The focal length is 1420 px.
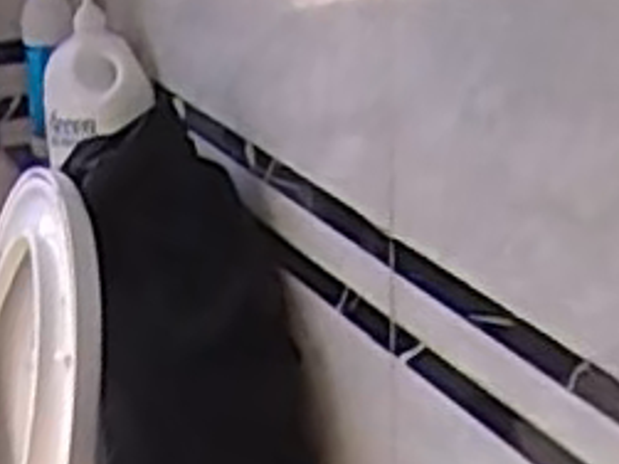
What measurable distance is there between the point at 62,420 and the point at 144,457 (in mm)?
105

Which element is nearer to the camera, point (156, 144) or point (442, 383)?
point (442, 383)

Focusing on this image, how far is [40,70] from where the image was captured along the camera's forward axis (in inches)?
62.89

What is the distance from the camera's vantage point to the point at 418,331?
1.07m

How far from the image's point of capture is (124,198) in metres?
1.27

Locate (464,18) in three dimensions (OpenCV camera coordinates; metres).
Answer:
(0.111, -0.153, 1.023)

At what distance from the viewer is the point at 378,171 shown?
3.548 ft

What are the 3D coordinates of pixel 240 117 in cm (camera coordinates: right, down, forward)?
(-6.3, -10.6, 130.8)

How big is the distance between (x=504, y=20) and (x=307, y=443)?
1.645 ft

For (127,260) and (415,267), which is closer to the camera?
(415,267)

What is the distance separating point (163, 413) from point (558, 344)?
418 mm

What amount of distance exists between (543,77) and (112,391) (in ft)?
1.66

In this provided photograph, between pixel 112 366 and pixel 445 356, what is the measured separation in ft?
0.99

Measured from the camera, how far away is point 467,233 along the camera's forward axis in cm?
98.4

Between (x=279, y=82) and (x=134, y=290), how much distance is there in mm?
220

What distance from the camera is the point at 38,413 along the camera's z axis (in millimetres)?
1291

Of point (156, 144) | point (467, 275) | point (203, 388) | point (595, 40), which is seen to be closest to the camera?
point (595, 40)

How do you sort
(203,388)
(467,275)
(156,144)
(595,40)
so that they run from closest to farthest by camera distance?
1. (595,40)
2. (467,275)
3. (203,388)
4. (156,144)

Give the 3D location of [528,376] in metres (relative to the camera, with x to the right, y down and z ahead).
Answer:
(0.141, 0.092, 0.950)

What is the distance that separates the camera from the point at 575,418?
2.985 ft

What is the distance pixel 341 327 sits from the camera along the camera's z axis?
3.887ft

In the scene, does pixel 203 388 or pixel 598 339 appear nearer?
pixel 598 339

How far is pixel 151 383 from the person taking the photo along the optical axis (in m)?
1.21
